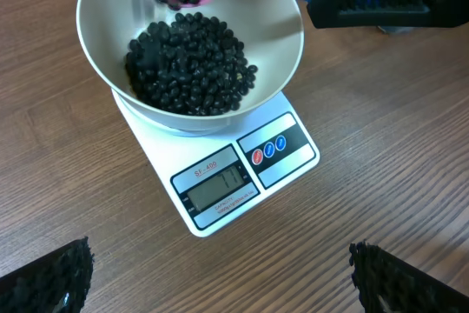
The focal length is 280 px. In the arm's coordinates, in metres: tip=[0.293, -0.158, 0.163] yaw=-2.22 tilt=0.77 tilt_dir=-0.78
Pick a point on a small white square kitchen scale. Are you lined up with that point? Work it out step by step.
Small white square kitchen scale: at (212, 221)
Spot straight below the gripper: (202, 249)
Gap right in the picture ~ 0.007 m
Gap up in the picture ~ 0.024 m
Picture right, in the arm's axes = (cos(yaw), sin(yaw)) = (cos(-2.22), sin(-2.22)) = (-0.605, -0.797)
Picture up, in the arm's axes = (-sin(yaw), cos(yaw)) = (0.797, -0.605)
Move = gap right * picture right + gap up * picture up = 0.007 * (-0.605, -0.797) + 0.024 * (0.797, -0.605) = (0.015, -0.020) m
New position = tip + move = (0.293, -0.158) + (0.015, -0.020) = (0.308, -0.178) m
Distance to move = sqrt(0.015**2 + (-0.020)**2) = 0.025 m
Lined up (within 0.02 m)? 0.025 >= 0.02, so no
